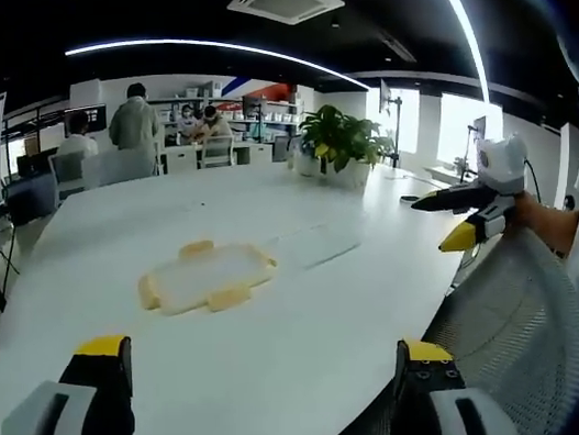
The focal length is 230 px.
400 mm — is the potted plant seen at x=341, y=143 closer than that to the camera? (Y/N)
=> N.
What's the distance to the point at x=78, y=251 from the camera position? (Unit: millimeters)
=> Approximately 330 mm.
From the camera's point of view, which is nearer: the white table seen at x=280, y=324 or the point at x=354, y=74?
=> Closer: the white table seen at x=280, y=324
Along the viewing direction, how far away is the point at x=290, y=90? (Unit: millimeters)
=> Maybe 6507 mm.
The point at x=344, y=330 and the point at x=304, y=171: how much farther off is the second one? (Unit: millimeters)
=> The gap is 865 mm.
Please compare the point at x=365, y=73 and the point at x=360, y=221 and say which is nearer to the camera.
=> The point at x=360, y=221 sits closer.
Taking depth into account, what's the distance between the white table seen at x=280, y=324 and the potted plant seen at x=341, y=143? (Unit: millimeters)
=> Around 762 mm.
